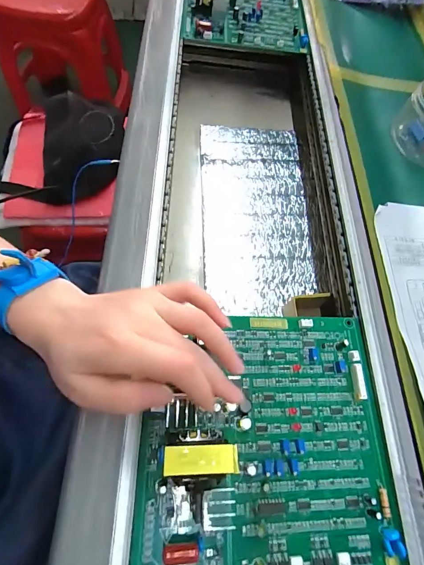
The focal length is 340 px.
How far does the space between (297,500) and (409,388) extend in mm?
124

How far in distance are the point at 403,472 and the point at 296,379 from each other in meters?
0.102

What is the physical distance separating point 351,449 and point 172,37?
530 mm

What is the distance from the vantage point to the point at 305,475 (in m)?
0.267

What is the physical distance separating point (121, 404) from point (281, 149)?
0.444 m

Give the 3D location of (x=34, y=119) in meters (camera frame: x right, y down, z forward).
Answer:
(-0.373, -0.346, 0.694)

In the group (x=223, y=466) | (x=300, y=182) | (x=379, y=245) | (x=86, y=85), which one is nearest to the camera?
(x=223, y=466)

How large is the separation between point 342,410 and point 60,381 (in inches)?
8.47

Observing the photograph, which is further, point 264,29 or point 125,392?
point 264,29

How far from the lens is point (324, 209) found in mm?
396

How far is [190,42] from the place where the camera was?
0.543 m

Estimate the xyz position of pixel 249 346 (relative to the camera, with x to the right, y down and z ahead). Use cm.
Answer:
(3.3, 5.4, 29.7)

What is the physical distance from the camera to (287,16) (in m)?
0.483

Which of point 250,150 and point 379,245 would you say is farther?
point 250,150

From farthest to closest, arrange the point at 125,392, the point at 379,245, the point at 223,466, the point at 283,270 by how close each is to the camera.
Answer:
the point at 283,270
the point at 379,245
the point at 223,466
the point at 125,392

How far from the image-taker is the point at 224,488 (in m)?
0.258

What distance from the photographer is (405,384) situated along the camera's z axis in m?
0.284

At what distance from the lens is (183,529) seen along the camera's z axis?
0.252 meters

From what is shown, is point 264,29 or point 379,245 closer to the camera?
point 379,245

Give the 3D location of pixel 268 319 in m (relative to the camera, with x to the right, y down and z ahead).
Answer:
(0.052, 0.031, 0.306)

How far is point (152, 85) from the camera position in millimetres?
381

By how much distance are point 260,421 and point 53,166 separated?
55.8cm

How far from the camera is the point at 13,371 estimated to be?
405 mm
